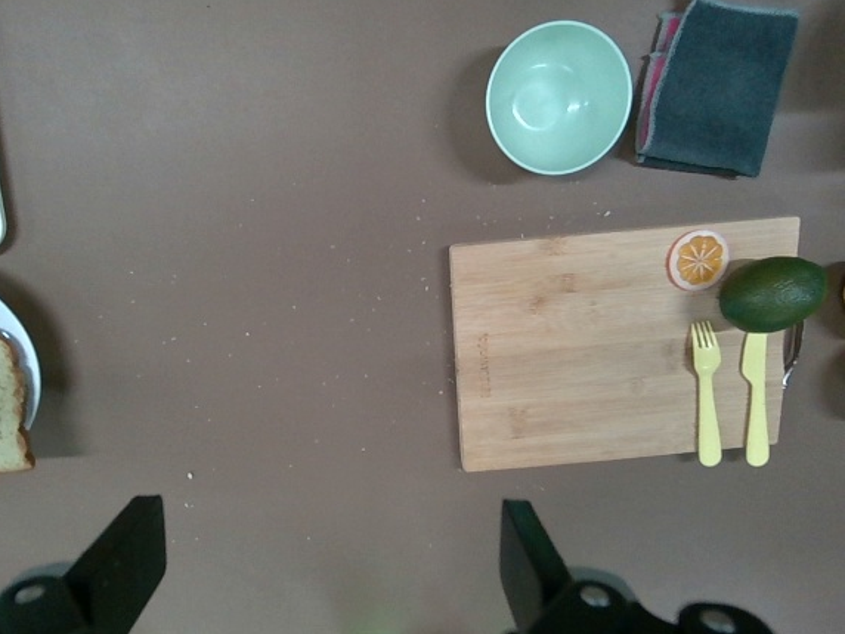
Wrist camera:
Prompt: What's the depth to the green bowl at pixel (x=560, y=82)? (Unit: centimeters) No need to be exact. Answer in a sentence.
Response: Relative to the camera, the green bowl at pixel (x=560, y=82) sits at a depth of 49 centimeters.

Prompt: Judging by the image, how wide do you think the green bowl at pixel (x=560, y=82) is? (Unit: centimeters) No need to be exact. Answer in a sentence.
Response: The real width of the green bowl at pixel (x=560, y=82) is roughly 12 centimeters.

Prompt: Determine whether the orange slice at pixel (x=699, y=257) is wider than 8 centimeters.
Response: No.

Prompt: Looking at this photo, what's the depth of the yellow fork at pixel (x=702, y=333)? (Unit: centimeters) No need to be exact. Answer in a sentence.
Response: From the lens, the yellow fork at pixel (x=702, y=333) is about 55 centimeters away.

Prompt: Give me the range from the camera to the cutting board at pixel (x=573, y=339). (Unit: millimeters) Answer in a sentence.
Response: The z-distance from the camera to the cutting board at pixel (x=573, y=339) is 556 millimeters.

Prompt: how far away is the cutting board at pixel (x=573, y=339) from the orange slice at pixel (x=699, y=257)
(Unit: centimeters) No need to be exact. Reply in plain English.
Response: Straight-line distance, the orange slice at pixel (x=699, y=257) to the cutting board at pixel (x=573, y=339): 14 centimeters.

